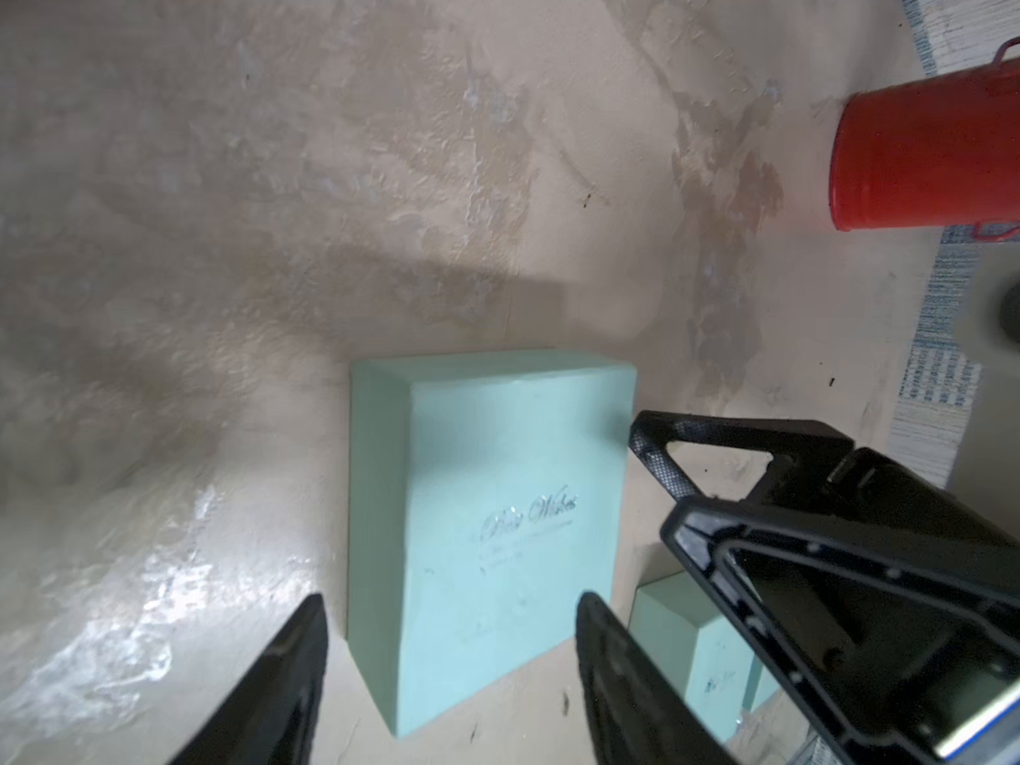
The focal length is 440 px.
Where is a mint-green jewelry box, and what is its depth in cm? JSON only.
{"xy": [486, 499], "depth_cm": 11.7}
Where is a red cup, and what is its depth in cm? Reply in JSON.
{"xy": [957, 161], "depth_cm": 25.7}
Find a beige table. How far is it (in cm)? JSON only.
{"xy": [121, 255], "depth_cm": 9.5}
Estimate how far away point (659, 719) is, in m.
0.063
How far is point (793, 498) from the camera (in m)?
0.162
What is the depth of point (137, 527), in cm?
10.4
